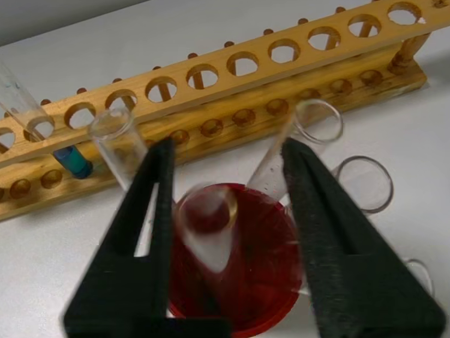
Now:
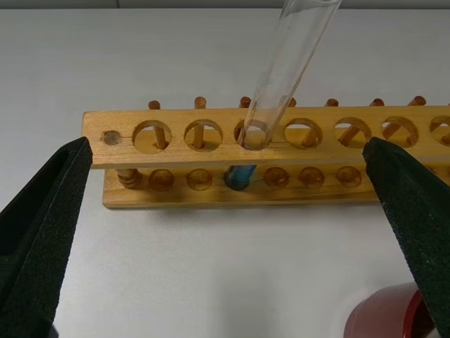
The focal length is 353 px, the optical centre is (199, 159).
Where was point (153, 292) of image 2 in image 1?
[28, 284]
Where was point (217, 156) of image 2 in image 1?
[11, 155]
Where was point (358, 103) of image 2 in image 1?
hidden
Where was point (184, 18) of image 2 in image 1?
[36, 43]
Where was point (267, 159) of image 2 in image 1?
[50, 145]
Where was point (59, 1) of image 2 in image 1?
out of view
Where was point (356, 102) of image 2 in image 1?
hidden
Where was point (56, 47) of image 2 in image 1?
out of view
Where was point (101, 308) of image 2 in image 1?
out of view
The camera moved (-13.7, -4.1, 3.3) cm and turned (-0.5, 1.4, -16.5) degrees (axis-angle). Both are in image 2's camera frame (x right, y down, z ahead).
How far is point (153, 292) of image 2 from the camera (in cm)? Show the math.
Same point in image 1: (28, 284)
Lens distortion: small
With the camera's turn undone = (28, 284) rotated by (0.5, -1.4, 16.5) degrees = (-11, 227)
Shift in x = -11 - 153 = -164 px
Pixels from centre = -11 - 199 = -210 px
Depth = (focal length · move right - pixels from centre · move ahead) / shift = (353 · (-13.7) - (-210) · 3.3) / (-164) = (-4836.1 - (-693)) / (-164) = -4143.1 / (-164) = 25.3 cm
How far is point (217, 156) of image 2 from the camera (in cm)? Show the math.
Same point in image 1: (11, 155)
Lens distortion: small
With the camera's turn undone = (11, 155) rotated by (0.5, -1.4, 16.5) degrees = (9, 97)
Shift in x = 9 - 217 = -208 px
Pixels from centre = 9 - 199 = -190 px
Depth = (focal length · move right - pixels from centre · move ahead) / shift = (353 · (-13.7) - (-190) · 3.3) / (-208) = (-4836.1 - (-627)) / (-208) = -4209.1 / (-208) = 20.2 cm
